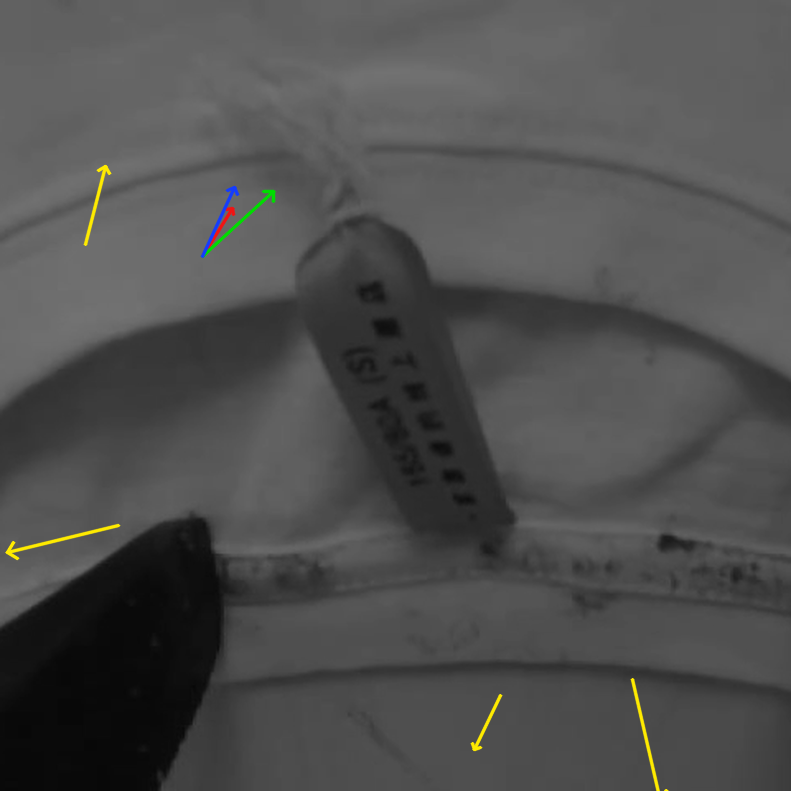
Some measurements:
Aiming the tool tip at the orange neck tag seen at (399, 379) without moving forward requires 14 mm to the left and 35 mm up.
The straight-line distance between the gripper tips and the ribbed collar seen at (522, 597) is 8 mm.
